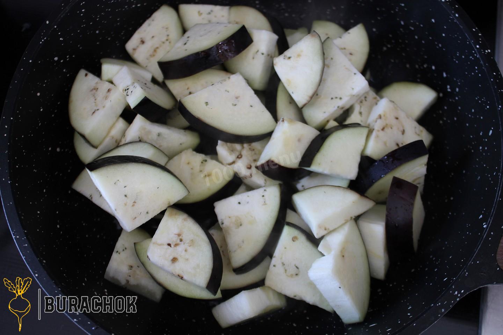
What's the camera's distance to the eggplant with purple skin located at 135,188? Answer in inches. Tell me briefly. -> I'd say 10.6 inches.
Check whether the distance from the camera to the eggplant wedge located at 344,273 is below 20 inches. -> Yes.
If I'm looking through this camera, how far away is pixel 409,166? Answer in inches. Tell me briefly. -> About 11.1 inches from the camera.
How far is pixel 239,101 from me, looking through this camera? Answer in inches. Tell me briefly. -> Depth: 11.6 inches.
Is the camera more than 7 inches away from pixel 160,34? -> Yes.
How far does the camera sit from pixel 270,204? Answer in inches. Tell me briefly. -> It's roughly 11.1 inches from the lens.
